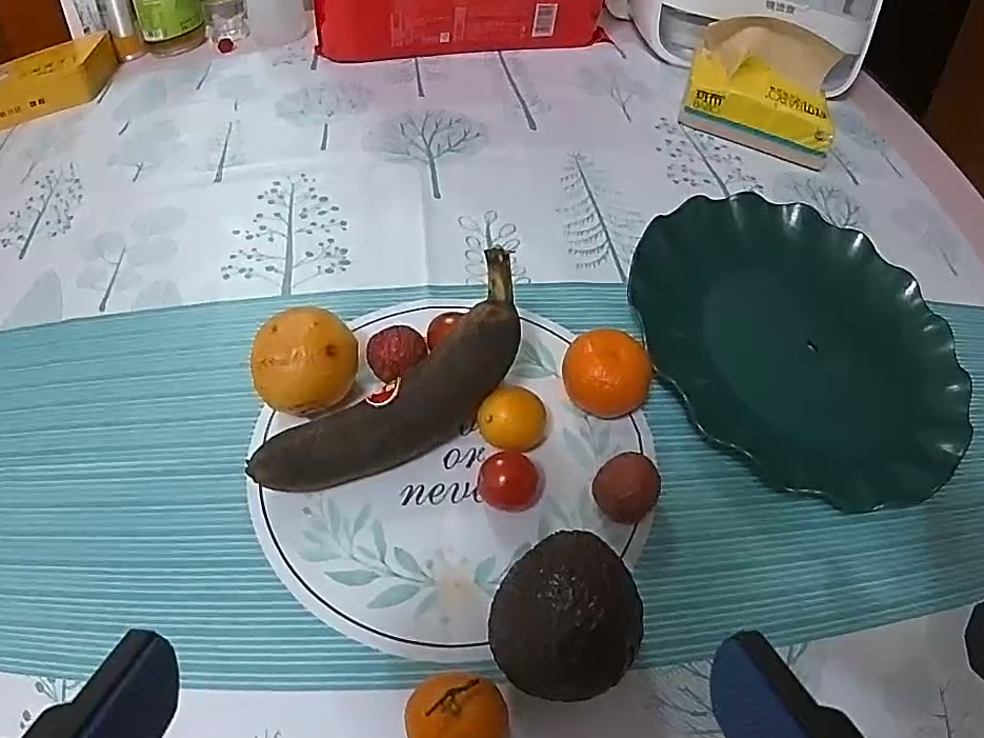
### If I poke the right side of the yellow-orange fruit at (301, 362), as seen in the image, does it move closer to the avocado?
no

### To get the yellow box at (35, 85) more centred, should the arm rotate the camera a bit right?
no

### Would you need to add to the tissue box at (758, 99)'s x-coordinate to reach the centre's x?
no

### Would shifting the dark banana to the left, in the camera's view, reduce its clearance from the brown-red fruit at (626, 486)?
no

